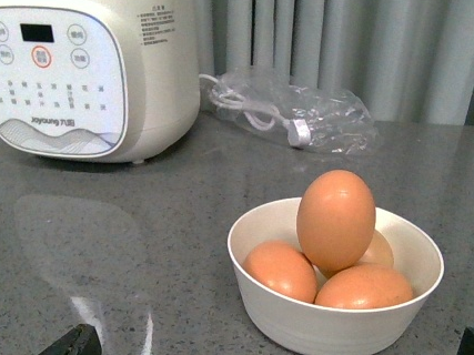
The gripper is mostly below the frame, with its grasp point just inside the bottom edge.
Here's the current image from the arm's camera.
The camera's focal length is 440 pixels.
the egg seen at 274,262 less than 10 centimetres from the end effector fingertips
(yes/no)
no
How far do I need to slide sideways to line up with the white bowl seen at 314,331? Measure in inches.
1.2 right
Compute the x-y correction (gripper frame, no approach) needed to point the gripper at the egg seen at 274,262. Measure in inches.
0.5 right, 2.5 down
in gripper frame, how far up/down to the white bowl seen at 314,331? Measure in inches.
3.1 down
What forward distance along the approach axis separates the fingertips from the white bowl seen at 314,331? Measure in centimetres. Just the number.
9.0
